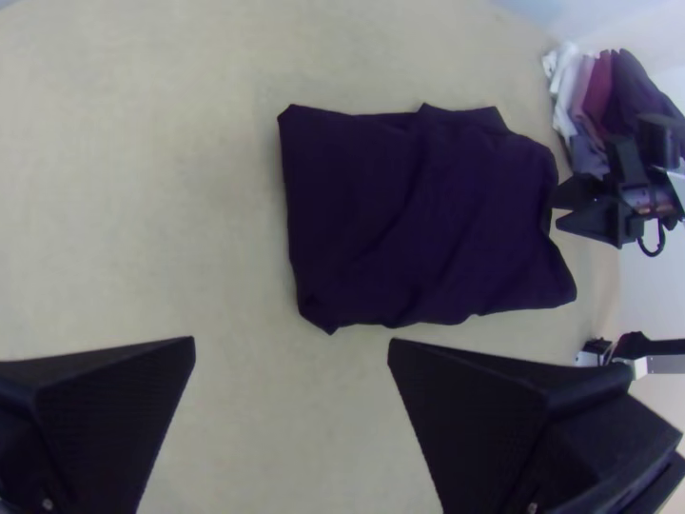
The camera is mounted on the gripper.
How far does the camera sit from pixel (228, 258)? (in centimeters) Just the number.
24.1

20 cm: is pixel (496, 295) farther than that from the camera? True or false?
True.

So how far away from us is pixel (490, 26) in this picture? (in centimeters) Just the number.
40.9

